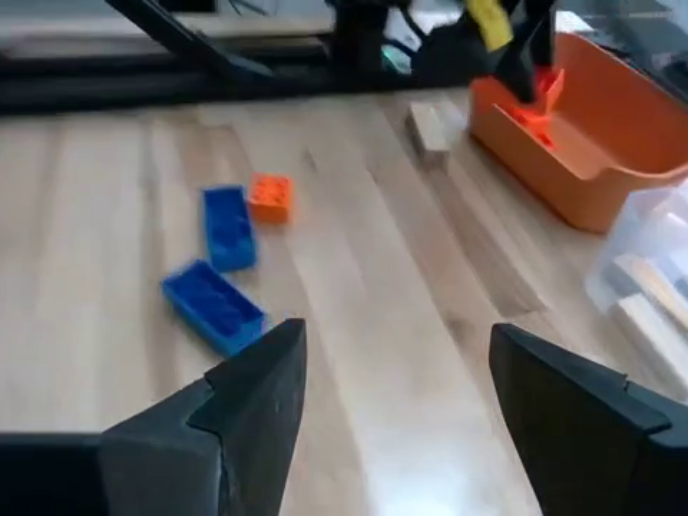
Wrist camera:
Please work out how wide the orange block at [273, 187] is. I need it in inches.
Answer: It measures about 1.2 inches.
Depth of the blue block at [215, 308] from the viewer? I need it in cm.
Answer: About 28.8 centimetres.
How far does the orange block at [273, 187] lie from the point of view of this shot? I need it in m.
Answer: Its depth is about 0.364 metres.
